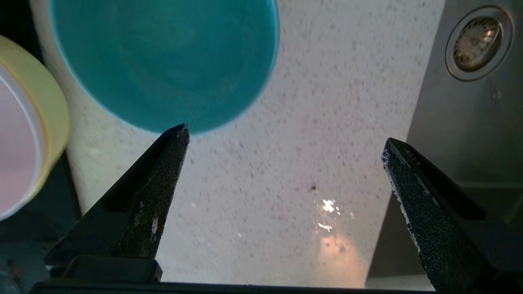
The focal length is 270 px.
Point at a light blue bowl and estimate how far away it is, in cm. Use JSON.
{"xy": [169, 58], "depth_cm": 18.6}
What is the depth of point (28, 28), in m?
0.163
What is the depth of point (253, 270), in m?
0.270
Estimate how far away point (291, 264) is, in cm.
27.6
